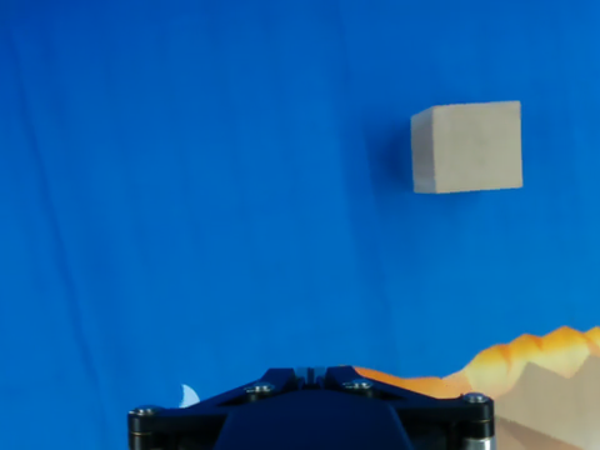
> Distance of the spot at pixel column 400, row 63 from the lens?
(1) 242 mm
(2) 432 mm
2
> what depth is the spot at pixel column 201, row 21 at
(1) 252 mm
(2) 423 mm
(3) 711 mm
2
> For this image, determine the depth of the spot at pixel column 4, row 426.
(1) 439 mm
(2) 278 mm
1
> From where this photo was taken, how far away is the spot at pixel column 428, row 336?
(1) 3581 mm
(2) 896 mm
(3) 448 mm
(4) 1791 mm
3
> Depth reading at the spot at pixel column 478, row 389?
(1) 453 mm
(2) 1209 mm
(3) 740 mm
(4) 277 mm
1
> Checking: how far is the spot at pixel column 356, row 135 from my camera right now?
(1) 435 mm
(2) 921 mm
1
> the depth at the spot at pixel column 5, row 68?
(1) 185 mm
(2) 278 mm
(3) 122 mm
(4) 419 mm
4
> Measure the straight-line distance from the spot at pixel column 5, row 68 to the spot at pixel column 201, row 21.
(1) 146 mm
(2) 98 mm
1
